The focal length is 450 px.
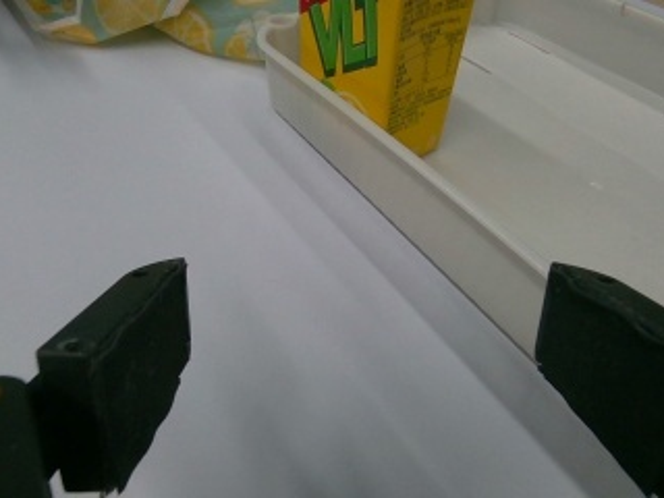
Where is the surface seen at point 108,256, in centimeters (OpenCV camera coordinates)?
(-8.9, 0.3, 17.6)

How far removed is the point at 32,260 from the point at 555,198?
8.84 inches

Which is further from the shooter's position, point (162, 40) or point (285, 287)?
point (162, 40)

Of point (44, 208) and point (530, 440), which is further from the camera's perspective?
point (44, 208)

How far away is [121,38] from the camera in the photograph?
0.292 m

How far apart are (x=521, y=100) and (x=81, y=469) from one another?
10.63 inches

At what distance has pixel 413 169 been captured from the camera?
0.160 metres

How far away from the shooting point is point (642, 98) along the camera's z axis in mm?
266

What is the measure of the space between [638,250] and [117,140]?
0.244 m

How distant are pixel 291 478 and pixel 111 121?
0.200m

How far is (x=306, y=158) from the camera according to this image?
21.9 centimetres

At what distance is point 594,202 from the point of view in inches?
8.16

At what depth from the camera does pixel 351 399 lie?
5.63 inches

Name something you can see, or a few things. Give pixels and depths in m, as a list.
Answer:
- carton (393, 63): 0.177 m

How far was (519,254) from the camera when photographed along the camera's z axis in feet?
0.441

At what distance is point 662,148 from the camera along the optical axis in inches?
9.27

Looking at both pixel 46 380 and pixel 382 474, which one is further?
pixel 382 474

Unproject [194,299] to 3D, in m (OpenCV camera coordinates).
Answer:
(-0.051, 0.019, 0.165)
